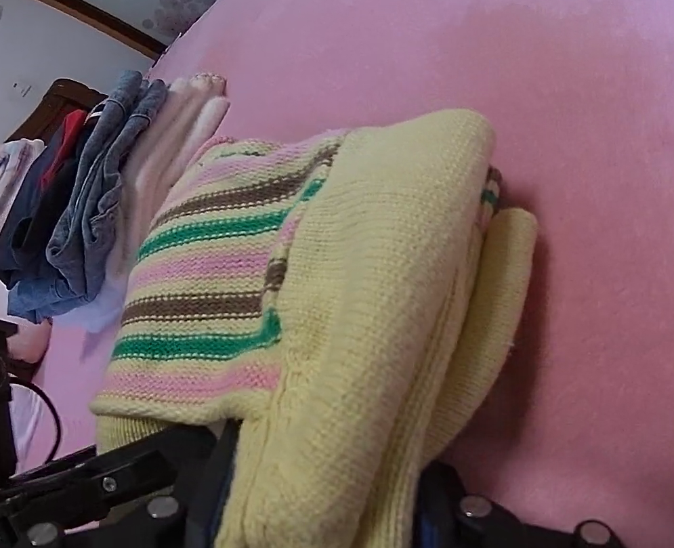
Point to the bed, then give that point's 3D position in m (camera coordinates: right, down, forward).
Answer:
[654, 225], at (0.084, -0.015, 0.086)

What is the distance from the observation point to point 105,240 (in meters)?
0.31

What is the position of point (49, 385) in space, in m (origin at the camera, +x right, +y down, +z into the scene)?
(-0.548, 0.198, 0.631)

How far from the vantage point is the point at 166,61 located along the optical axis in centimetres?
124.0

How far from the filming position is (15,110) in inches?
55.22

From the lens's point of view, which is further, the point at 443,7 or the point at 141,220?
the point at 141,220

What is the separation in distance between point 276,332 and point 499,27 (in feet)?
0.55

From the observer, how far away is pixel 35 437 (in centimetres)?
60.9

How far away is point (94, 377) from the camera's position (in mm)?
407

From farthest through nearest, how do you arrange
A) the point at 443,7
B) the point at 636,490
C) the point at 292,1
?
the point at 292,1 → the point at 443,7 → the point at 636,490

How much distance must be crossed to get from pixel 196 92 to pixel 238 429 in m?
0.42

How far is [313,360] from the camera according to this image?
0.285 ft

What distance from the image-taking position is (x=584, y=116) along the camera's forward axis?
11.2 cm

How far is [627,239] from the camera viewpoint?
3.59 inches

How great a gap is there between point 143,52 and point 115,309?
7.636 ft

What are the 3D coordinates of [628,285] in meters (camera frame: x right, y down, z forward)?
(0.075, 0.001, 0.087)

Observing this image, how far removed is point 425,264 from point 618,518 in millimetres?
76

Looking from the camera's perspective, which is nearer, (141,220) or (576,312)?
(576,312)
